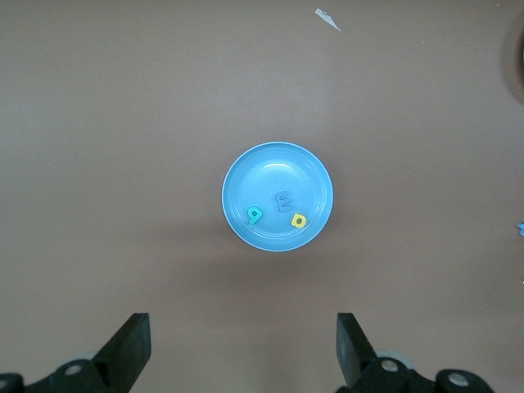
Depth-wise, along the approach, the blue plate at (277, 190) lies in front of the fingers by 421 mm.
The horizontal offset in the image from the tool tip to the blue plate is 32 mm right.
